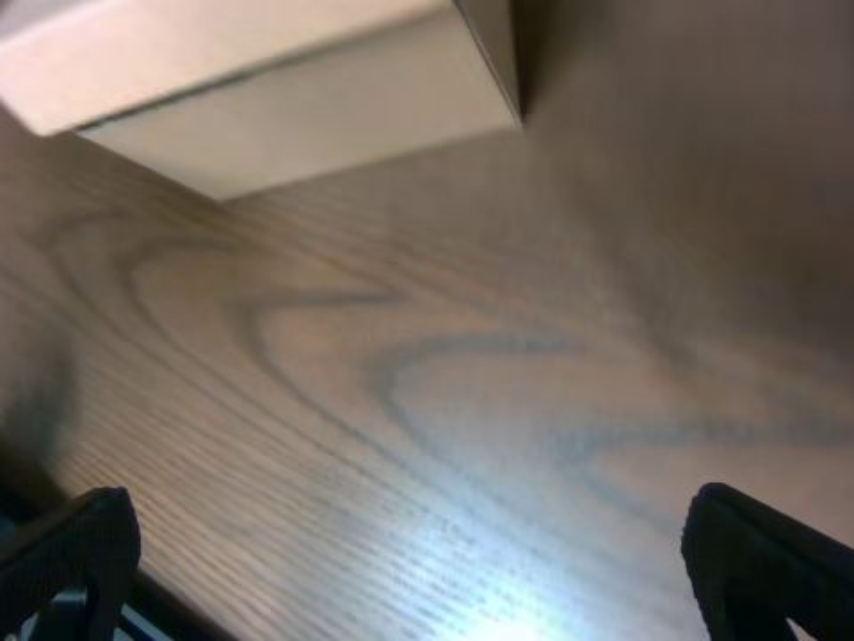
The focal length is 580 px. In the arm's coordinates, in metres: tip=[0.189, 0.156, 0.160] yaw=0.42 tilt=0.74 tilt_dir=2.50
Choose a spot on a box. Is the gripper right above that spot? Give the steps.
Box: pixel (253, 95)
Going straight down, the gripper lands at: (573, 473)
Gap right in the picture ≈ -0.109 m
Gap up in the picture ≈ 0.155 m
Picture right, in the arm's axes = (cos(yaw), sin(yaw)) = (cos(0.42), sin(0.42)) = (0.913, 0.408)
Picture up, in the arm's axes = (-sin(yaw), cos(yaw)) = (-0.408, 0.913)
Move = gap right × picture right + gap up × picture up = -0.109 × (0.913, 0.408) + 0.155 × (-0.408, 0.913) = (-0.163, 0.097) m
Target = tip + move = (0.189, 0.156) + (-0.163, 0.097) = (0.026, 0.253) m
Length of the move = √((-0.163)² + 0.097²) = 0.190 m
Lined up (within 0.02 m)? 0.190 ≥ 0.02, so no
